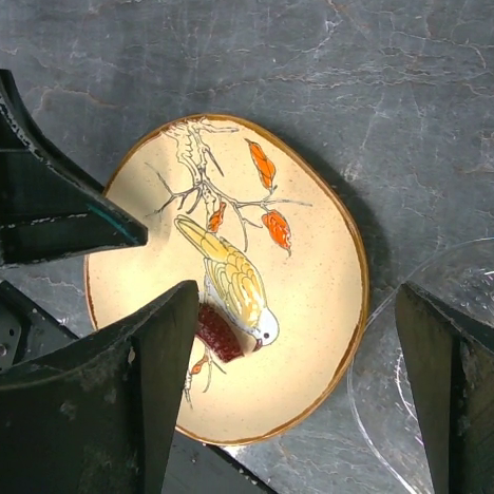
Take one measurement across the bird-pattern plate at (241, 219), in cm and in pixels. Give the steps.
Physical size ≈ 19.3 cm
Opposite edges: (128, 154), (325, 396)
Size in the image = sqrt((325 - 128)^2 + (396 - 154)^2) = 312 px
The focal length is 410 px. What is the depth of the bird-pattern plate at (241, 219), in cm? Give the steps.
Distance from the camera = focal length * physical size / size in the image = 410 * 19.3 / 312 = 25.4 cm
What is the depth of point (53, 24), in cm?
32.5
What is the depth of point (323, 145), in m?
0.245
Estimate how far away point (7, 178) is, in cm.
20.9
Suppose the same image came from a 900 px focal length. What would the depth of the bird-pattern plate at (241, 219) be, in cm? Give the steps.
Distance from the camera = focal length * physical size / size in the image = 900 * 19.3 / 312 = 55.7 cm
